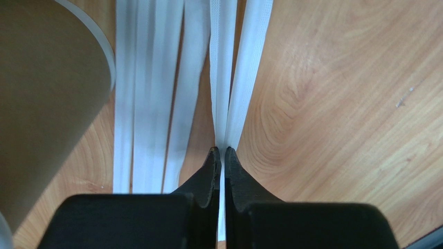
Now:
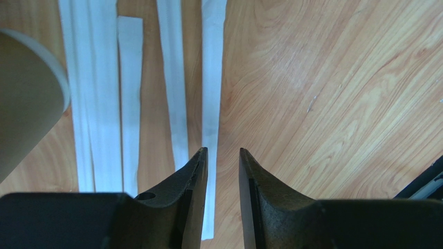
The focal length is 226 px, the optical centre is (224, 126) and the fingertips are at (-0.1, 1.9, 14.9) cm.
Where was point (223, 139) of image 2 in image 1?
[288, 135]
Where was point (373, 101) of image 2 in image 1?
out of view
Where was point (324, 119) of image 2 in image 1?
[415, 115]
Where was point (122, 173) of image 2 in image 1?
[164, 171]
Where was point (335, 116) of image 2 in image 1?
[430, 113]
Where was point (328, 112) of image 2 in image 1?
[423, 108]
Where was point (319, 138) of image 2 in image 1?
[402, 138]
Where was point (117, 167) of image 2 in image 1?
[160, 163]
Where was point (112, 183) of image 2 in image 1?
[152, 181]
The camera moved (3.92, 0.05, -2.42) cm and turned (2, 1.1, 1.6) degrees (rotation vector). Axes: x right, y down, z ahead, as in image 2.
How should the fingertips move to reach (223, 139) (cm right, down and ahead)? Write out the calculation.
Same point in image 1: (288, 135)
Lens distortion: small
Without the rotation = (288, 135) rotated by (-2, -1.1, -1.6) degrees = (284, 141)
Disparity in x = 284 - 223 = 61 px
Pixels from centre = 284 - 224 = 60 px
Depth = (focal length × move right - pixels from centre × move ahead) / disparity = (226 × 3.92 - 60 × (-2.42)) / 61 = (885.92 - (-145.2)) / 61 = 1031.12 / 61 = 16.9 cm
Right of the camera = (x - centre x) × depth / focal length = (223 - 224) × 16.9 / 226 = -0.1 cm
Down from the camera = (y - centre y) × depth / focal length = (139 - 126) × 16.9 / 226 = 1.0 cm
Offset = (right, down, depth) - fingertips = (-0.1, 1.0, 16.9) - (-0.1, 1.9, 14.9) = (0.0, -0.9, 2.0) cm
Is that point where the fingertips would close? no
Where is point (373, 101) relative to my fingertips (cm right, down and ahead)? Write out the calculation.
Same point in image 1: out of view, so can't triangulate
Depth ≈ 14.9 cm
Right of the camera ≈ 10.0 cm
Down from the camera ≈ -1.7 cm
Offset = (right, down, depth) - fingertips = (10.0, -1.7, 14.9) - (-0.1, 1.9, 14.9) = (10.1, -3.6, 0.0) cm
Is that point where the fingertips would close? no
